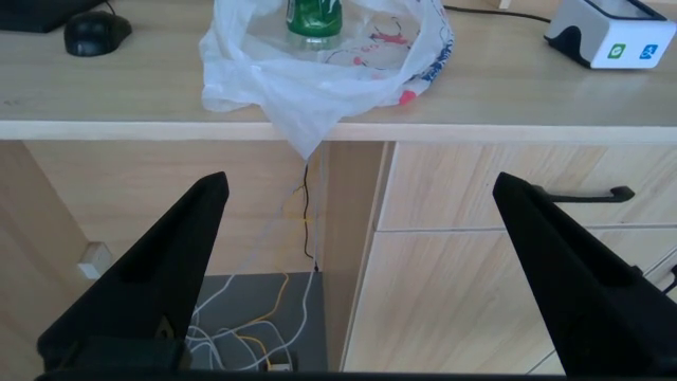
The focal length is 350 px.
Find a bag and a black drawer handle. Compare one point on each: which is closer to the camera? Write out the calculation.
Bag: pixel (311, 88), depth ~ 27.4 cm
Black drawer handle: pixel (621, 192), depth ~ 40.7 cm
Depths: 27.4 < 40.7
Closer: bag
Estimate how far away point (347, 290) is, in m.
0.615
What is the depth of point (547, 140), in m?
0.345
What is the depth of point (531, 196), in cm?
11.7
